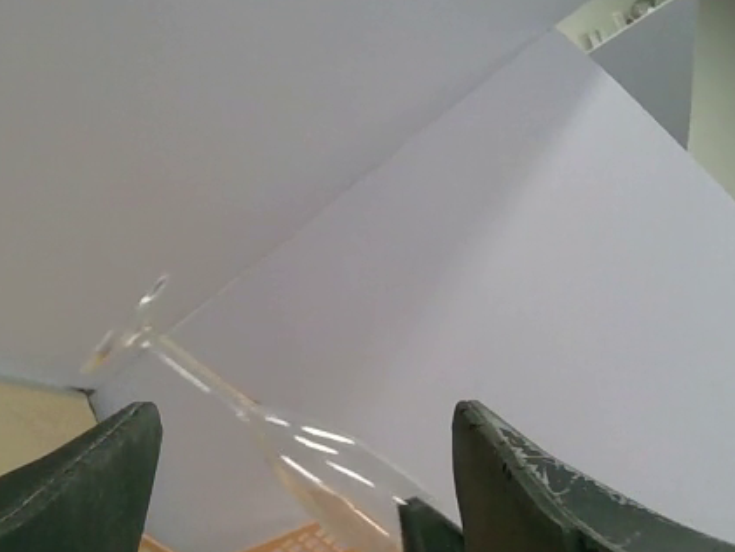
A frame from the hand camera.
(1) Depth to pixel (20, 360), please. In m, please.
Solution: 0.924 meters
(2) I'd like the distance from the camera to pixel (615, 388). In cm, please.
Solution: 86.9 centimeters
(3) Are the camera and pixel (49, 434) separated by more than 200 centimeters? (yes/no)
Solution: no
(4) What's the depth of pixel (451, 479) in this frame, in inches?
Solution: 35.2 inches
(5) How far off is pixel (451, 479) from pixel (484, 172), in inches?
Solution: 17.1 inches
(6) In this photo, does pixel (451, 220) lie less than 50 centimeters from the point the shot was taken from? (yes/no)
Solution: no
